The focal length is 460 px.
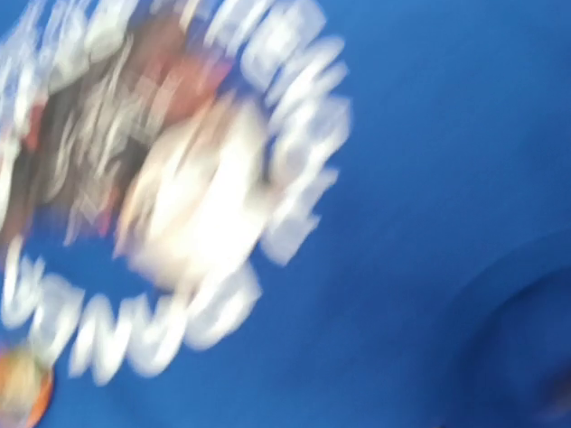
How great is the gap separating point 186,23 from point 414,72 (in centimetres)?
13.0

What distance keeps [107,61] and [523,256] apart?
0.791 feet

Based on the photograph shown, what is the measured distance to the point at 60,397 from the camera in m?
0.199

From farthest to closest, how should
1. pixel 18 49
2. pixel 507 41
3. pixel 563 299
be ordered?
pixel 18 49, pixel 507 41, pixel 563 299

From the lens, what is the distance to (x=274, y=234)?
20.8 cm

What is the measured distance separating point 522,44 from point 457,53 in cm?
3.5

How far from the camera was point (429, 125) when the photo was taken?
209 mm

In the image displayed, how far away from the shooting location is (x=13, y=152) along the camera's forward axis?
24.5 cm

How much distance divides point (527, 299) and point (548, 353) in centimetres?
2.4

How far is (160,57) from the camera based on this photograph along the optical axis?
24.5 cm

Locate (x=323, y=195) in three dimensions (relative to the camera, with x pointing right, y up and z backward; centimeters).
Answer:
(1.7, 0.8, -20.9)

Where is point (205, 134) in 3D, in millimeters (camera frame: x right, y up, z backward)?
(-40, 40, -227)

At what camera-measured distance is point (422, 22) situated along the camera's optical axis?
0.224 metres

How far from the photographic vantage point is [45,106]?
0.249 m

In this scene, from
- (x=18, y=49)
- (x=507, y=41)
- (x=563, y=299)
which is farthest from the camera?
(x=18, y=49)

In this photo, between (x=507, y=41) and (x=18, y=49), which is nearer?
(x=507, y=41)

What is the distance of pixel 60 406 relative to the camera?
19.8 centimetres

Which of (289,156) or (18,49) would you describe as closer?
(289,156)

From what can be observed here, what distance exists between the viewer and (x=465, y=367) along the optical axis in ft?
0.582

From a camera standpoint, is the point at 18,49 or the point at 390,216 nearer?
the point at 390,216

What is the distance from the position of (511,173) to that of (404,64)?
75 mm

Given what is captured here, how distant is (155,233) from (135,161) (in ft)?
0.135

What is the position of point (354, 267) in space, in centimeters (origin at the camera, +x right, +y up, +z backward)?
(3.0, -2.3, -19.8)
